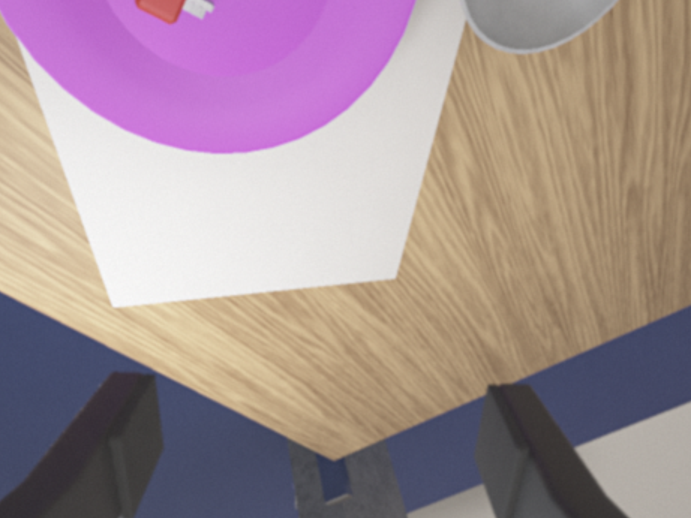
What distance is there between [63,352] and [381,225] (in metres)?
1.700

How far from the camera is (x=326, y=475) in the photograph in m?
1.419

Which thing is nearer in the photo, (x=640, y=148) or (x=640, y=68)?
(x=640, y=68)

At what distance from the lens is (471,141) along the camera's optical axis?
0.437m

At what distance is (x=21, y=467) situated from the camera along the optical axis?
2278mm

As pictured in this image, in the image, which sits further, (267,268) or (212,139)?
(267,268)

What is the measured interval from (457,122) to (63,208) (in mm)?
337

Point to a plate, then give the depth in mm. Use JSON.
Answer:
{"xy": [218, 63], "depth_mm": 331}

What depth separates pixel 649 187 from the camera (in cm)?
54.2

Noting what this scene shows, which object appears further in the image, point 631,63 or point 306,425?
point 306,425

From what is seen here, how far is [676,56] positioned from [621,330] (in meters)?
0.488

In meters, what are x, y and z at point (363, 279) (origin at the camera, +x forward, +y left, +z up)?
(0.543, -0.020, -0.023)

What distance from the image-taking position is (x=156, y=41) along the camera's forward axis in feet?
1.020

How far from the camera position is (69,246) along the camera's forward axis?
0.418 metres

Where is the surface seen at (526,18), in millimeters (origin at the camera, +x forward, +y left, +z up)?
(350, -131, 174)

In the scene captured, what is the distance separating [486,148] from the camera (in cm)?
44.7

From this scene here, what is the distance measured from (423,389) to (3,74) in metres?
0.670

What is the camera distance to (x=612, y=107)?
44.6 cm
